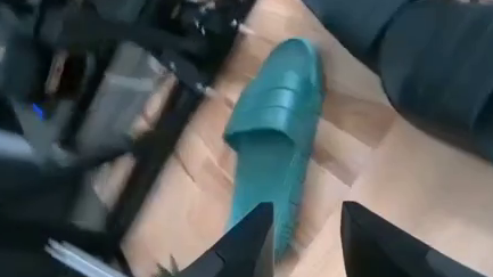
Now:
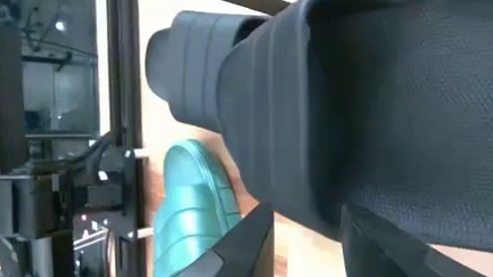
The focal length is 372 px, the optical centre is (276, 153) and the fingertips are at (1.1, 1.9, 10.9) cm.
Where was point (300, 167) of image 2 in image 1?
[478, 104]
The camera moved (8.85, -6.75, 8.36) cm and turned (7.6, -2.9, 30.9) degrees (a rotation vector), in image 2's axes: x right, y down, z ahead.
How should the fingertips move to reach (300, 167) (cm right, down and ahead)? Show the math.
Same point in image 1: (478, 104)
Lens distortion: small
Corrected for the turn = (478, 104) rotated by (-7.6, 2.9, -30.9) degrees = (455, 49)
Parallax in x = 455 − 300 = 155 px
Pixels from centre = 455 − 276 = 179 px
Depth = (focal length × move right − pixels from centre × move ahead) ÷ parallax = (372 × 8.85 − 179 × 8.36) ÷ 155 = (3292.2 − 1496.44) ÷ 155 = 1795.76 ÷ 155 = 11.6 cm
Right of the camera = (x − centre x) × depth ÷ focal length = (300 − 276) × 11.6 ÷ 372 = 0.7 cm
Down from the camera = (y − centre y) × depth ÷ focal length = (167 − 153) × 11.6 ÷ 372 = 0.4 cm
Offset = (right, down, depth) − fingertips = (0.7, 0.4, 11.6) − (1.1, 1.9, 10.9) = (-0.4, -1.5, 0.7) cm
Would closing now pinch that exact spot? maybe
